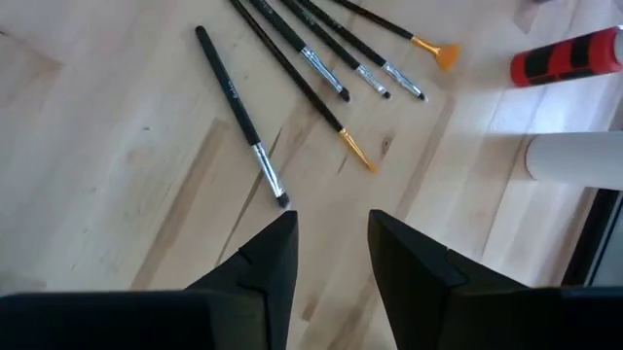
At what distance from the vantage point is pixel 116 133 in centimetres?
19.3

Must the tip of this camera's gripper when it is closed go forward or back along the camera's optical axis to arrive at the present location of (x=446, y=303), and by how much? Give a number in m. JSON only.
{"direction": "back", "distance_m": 0.051}

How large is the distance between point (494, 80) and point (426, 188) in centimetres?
12.2

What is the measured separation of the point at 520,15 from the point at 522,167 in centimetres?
14.6

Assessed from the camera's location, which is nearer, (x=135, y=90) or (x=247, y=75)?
(x=135, y=90)

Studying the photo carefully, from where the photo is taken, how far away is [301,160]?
0.235 meters

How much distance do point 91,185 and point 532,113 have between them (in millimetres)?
381

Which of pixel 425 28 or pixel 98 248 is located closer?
pixel 98 248

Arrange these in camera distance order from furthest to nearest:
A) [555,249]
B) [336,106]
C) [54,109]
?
[555,249] > [336,106] > [54,109]

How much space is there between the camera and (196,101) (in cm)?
20.7

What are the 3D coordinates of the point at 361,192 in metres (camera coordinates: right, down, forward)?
(0.042, 0.016, 0.254)

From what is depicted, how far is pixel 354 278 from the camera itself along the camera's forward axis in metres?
0.260

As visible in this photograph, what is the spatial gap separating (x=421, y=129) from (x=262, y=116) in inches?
5.40

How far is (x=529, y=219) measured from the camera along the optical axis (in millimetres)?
323

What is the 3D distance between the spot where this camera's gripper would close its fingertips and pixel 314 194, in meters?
0.132

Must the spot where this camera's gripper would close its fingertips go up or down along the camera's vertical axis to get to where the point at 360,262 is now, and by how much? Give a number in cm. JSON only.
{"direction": "down", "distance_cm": 5.5}

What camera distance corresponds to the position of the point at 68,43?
18.1cm

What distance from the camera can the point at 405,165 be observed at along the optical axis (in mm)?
267

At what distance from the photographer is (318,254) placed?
0.247 metres

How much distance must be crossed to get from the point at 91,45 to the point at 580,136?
38.2 centimetres

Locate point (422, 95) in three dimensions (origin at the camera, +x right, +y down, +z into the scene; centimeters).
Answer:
(9.4, -6.4, 26.3)

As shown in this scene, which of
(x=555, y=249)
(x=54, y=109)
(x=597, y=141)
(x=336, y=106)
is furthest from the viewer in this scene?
(x=555, y=249)

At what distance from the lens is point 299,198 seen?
0.237 m

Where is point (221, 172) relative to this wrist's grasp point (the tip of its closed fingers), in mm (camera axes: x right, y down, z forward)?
(-71, -19, 107)

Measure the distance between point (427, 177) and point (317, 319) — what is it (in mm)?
151

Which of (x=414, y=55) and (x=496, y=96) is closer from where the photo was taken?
(x=414, y=55)

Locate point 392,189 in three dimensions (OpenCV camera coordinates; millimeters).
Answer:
(69, 14, 264)
